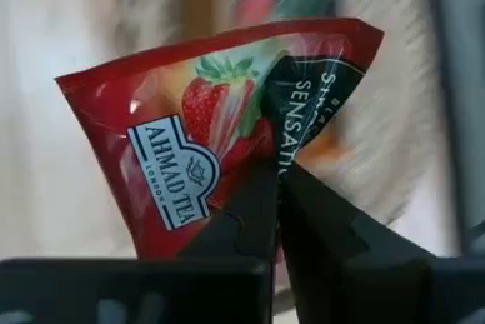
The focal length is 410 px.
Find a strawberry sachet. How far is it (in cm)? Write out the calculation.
Pixel: (206, 105)
Opposite edges: (104, 172), (379, 44)
Span in the image = √((379 - 104)² + (172 - 44)²) = 303 px
Real span ≈ 7.5 cm
Distance = focal length × real span / span in the image = 410 × 7.5 / 303 = 10.1 cm
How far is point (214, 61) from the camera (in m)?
0.098
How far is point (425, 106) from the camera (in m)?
0.445
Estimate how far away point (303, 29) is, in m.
0.100
